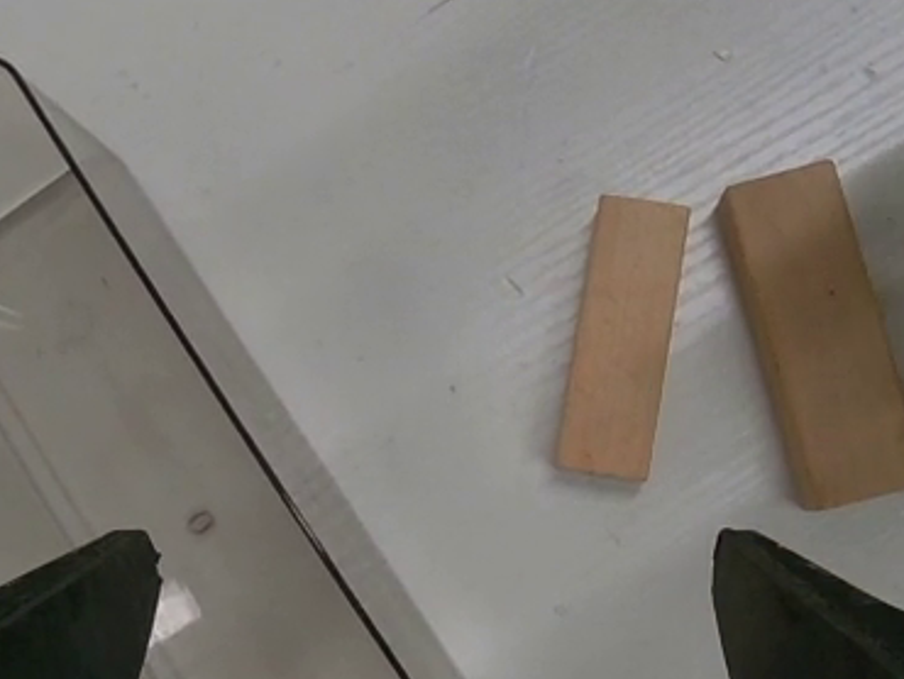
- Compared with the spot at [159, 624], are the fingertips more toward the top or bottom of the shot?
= top
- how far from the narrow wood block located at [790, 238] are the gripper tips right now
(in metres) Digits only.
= 0.154
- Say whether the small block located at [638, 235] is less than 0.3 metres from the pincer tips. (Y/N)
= Y
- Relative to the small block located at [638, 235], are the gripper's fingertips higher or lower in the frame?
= lower
